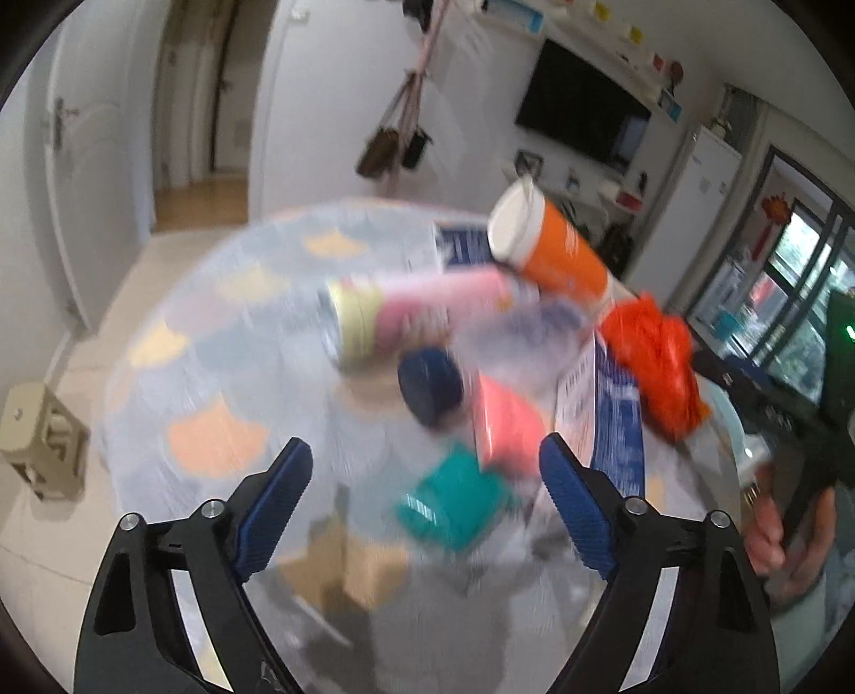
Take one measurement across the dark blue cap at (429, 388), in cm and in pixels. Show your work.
Actual size ≈ 3.6 cm
Endpoints: (402, 395), (462, 380)
Size in pixels = √((462 - 402)² + (395 - 380)²) = 62 px
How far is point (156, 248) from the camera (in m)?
1.414
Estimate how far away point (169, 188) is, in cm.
203.5
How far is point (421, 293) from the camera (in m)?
0.209
